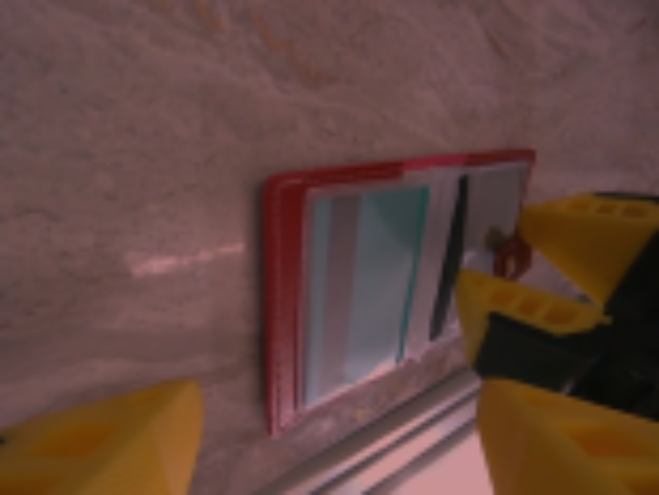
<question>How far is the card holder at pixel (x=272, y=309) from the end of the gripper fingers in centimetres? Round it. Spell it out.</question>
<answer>five centimetres</answer>
